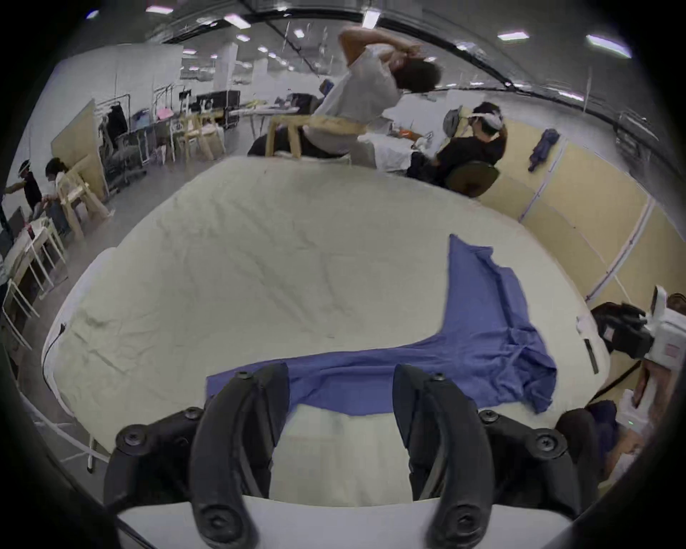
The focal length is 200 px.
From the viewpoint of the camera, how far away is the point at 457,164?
113.2 cm

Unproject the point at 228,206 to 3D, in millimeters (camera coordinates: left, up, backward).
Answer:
(315, 189, -482)

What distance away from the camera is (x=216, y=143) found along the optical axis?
2.273 m

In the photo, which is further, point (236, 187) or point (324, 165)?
point (324, 165)

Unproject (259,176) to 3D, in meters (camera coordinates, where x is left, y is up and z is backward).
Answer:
(0.307, 0.365, -0.650)

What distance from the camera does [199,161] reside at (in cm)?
210.7

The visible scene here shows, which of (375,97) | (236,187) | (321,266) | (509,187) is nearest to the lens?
(321,266)

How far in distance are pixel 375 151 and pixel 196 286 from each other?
6.207 feet

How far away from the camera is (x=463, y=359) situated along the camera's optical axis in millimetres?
297

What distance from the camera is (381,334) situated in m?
0.312

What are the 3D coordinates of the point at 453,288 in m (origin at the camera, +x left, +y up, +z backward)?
(-0.249, -0.028, -0.416)

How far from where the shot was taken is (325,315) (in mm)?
317

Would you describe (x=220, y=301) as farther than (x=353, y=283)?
No

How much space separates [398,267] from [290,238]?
9.54 inches

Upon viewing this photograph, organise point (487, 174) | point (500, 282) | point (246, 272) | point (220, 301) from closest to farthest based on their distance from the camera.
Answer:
point (220, 301) < point (246, 272) < point (500, 282) < point (487, 174)

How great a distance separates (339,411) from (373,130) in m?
6.437

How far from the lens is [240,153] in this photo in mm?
2422

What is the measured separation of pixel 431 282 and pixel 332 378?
0.291 meters

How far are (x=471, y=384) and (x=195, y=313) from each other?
46.7cm

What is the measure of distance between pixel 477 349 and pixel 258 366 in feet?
1.233

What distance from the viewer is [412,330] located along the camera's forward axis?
327mm

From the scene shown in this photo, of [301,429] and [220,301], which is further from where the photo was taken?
[220,301]

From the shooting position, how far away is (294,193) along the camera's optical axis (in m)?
0.585
